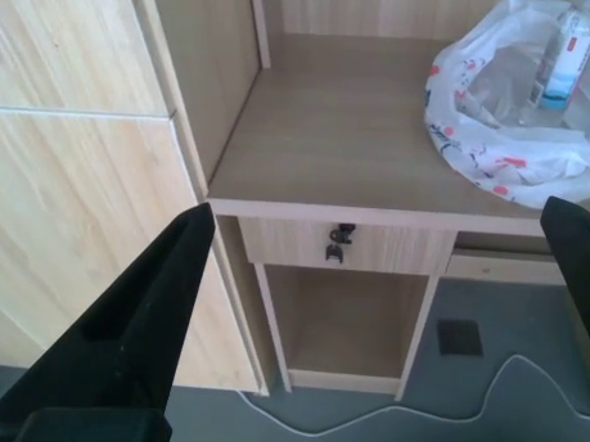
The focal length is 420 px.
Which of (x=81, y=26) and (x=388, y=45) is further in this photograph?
(x=388, y=45)

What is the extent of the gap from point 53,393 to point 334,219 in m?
0.459

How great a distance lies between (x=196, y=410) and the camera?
39.79 inches

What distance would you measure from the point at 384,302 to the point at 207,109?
0.690 meters

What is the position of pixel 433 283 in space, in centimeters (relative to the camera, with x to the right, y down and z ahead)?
(21.6, 9.8, 63.1)

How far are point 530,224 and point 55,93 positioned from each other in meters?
0.544

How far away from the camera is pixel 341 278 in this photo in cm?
108.4

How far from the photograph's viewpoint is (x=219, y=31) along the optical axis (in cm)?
54.2

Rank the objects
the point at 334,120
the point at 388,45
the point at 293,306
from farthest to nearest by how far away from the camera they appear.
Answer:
the point at 293,306, the point at 388,45, the point at 334,120

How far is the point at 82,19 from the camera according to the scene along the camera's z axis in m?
0.399

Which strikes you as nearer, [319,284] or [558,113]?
[558,113]

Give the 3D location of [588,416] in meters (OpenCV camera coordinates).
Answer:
(0.696, 0.466, 0.917)

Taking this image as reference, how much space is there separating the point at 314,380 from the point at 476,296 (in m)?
0.508

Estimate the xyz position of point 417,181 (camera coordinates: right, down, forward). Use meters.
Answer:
(0.158, -0.049, 0.531)

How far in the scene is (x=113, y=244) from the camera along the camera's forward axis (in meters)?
0.630

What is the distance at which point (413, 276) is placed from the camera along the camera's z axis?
787 mm

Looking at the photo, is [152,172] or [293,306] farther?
[293,306]

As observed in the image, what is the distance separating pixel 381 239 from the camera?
1.830ft

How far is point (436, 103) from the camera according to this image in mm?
543

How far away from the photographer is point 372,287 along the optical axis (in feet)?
3.482

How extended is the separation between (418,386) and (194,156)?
0.806 metres

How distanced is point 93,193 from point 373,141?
372mm

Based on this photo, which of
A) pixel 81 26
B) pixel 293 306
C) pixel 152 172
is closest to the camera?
pixel 81 26
